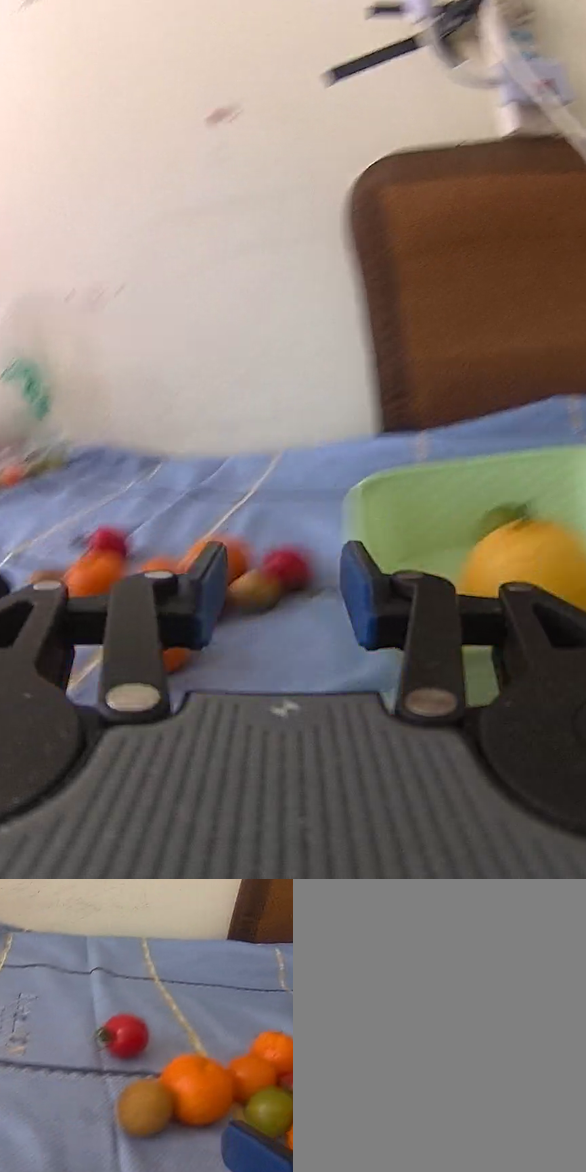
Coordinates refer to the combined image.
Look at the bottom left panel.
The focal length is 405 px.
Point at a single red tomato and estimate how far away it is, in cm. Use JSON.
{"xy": [124, 1035], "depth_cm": 24.9}
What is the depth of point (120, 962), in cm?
41.7
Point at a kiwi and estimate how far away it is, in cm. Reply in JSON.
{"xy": [145, 1108], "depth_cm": 19.1}
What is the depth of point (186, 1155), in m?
0.193
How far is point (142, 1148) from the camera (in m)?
0.195
